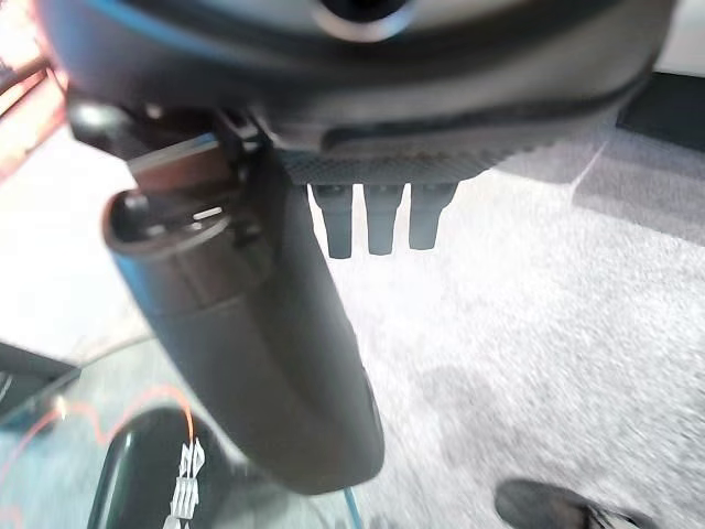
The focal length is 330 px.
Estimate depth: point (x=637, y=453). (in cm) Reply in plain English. From where the picture was taken, point (x=637, y=453) is about 43.2 cm away.
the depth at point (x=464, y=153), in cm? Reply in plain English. The camera is separated from point (x=464, y=153) by 6.5 cm.
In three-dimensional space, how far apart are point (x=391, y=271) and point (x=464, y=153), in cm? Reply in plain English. From point (x=391, y=271) to point (x=464, y=153) it is 64.4 cm.
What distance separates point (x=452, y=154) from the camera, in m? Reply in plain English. Relative to the camera, point (x=452, y=154) sits at a depth of 0.066 m.
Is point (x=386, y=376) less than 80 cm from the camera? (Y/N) Y.
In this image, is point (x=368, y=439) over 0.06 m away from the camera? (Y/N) Y.
